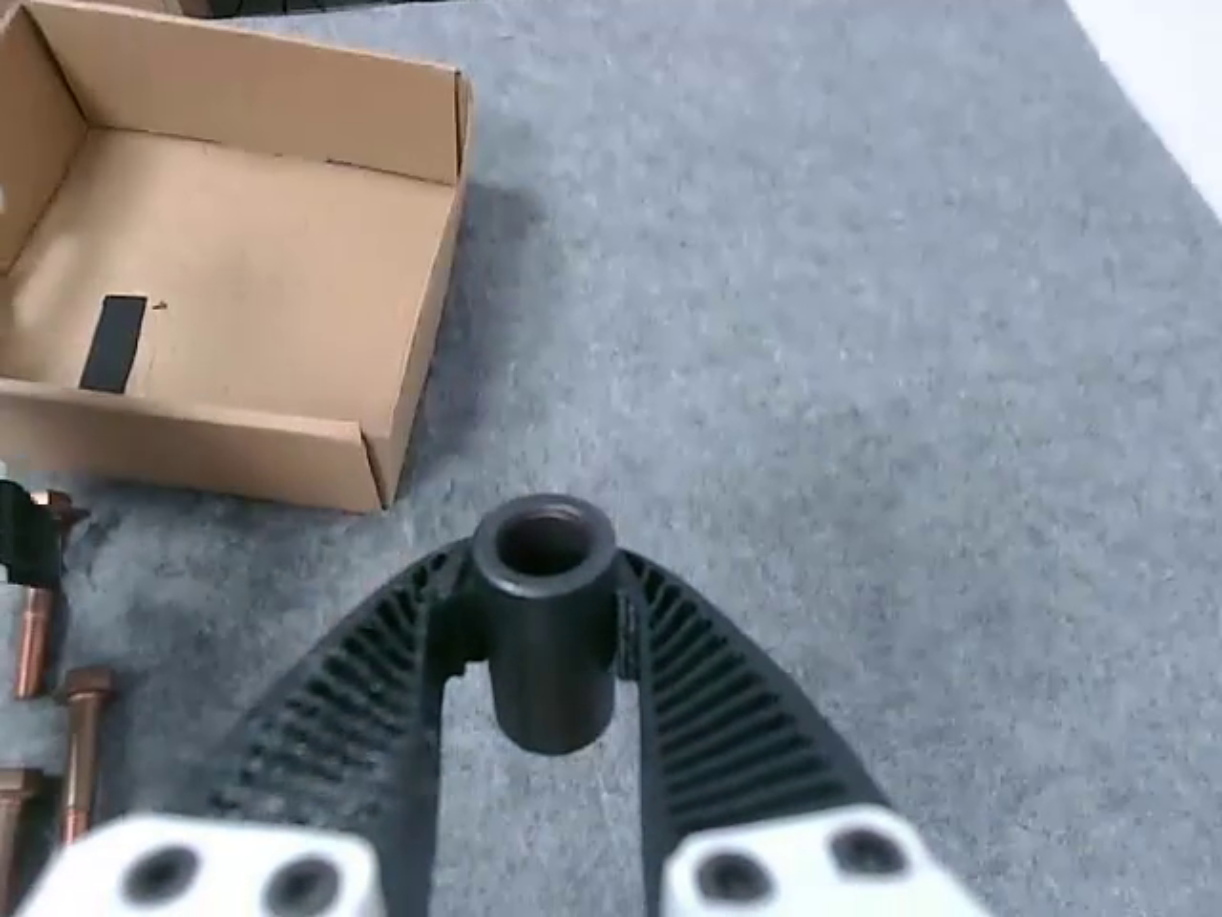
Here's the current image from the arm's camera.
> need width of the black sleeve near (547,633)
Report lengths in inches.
0.7in
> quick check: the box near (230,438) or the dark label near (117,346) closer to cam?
The box is the nearer one.
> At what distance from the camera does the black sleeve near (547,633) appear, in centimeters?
About 11.9cm.
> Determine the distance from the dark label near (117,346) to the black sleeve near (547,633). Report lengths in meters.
Estimated: 0.324m.
